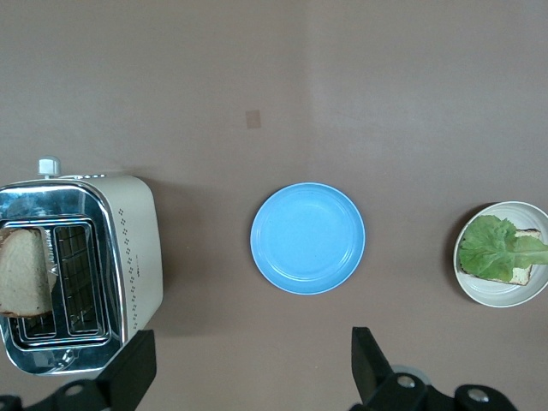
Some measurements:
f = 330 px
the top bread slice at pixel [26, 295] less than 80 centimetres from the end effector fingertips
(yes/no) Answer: Yes
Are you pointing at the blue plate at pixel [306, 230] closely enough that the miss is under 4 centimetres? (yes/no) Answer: No
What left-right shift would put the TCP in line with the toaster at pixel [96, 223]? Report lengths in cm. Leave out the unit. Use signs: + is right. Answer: -20.6
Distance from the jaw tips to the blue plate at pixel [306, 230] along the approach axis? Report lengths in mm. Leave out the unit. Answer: 423
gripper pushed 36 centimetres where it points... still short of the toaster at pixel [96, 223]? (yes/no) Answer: No
